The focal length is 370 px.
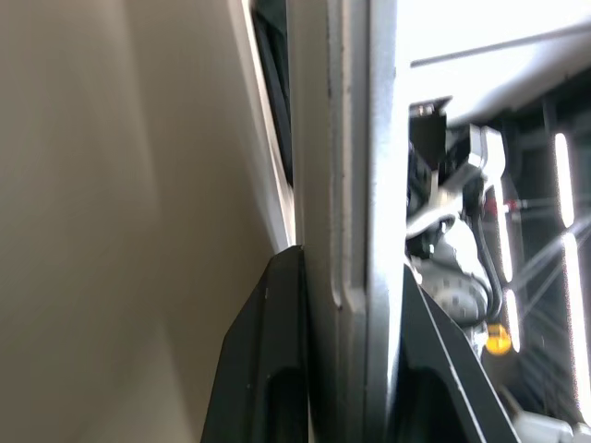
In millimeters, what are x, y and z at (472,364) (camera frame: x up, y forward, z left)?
(-24, 62, -30)

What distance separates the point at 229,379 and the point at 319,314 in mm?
18

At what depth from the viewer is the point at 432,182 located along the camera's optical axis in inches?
11.53

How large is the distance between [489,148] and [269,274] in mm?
257

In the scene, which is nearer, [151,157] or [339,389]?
[339,389]

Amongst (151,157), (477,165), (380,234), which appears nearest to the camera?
(380,234)

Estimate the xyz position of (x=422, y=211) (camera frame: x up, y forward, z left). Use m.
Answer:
(0.009, 0.292, -0.101)

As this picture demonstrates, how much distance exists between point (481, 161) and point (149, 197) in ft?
0.822

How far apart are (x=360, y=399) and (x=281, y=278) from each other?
0.086ft

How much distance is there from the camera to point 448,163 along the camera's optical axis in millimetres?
287

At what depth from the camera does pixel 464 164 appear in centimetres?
27.0

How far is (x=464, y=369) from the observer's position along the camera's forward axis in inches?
2.40

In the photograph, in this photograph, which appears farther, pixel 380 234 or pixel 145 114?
pixel 145 114

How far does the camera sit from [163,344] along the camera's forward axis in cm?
8.5

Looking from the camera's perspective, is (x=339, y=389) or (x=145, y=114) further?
(x=145, y=114)

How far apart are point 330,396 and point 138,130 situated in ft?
0.255

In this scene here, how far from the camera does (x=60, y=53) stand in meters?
0.078

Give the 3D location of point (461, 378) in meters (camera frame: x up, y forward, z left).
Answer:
(-0.026, 0.060, -0.027)

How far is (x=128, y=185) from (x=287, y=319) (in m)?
0.053

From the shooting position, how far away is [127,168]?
0.089 meters

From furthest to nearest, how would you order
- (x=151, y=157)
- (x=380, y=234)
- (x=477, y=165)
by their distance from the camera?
(x=477, y=165) → (x=151, y=157) → (x=380, y=234)

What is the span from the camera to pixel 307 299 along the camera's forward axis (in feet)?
0.227

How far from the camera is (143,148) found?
0.094 meters
